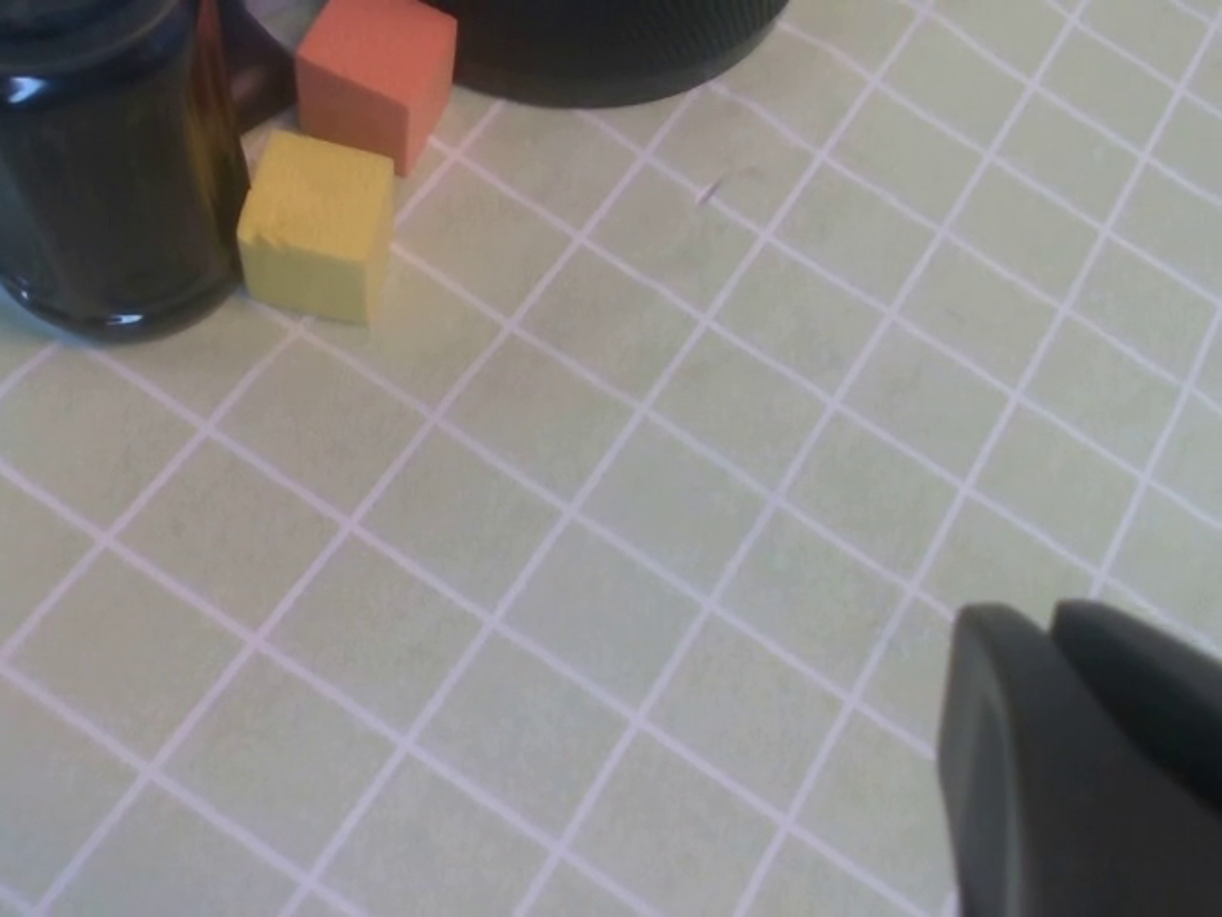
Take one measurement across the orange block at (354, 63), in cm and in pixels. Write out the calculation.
Real size ≈ 5.2 cm
Edge pixels: (301, 40), (446, 104)
Size in the image = √((446 − 301)² + (104 − 40)²) = 158 px
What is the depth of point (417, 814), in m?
0.305
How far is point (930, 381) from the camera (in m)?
0.384
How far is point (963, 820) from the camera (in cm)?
11.2
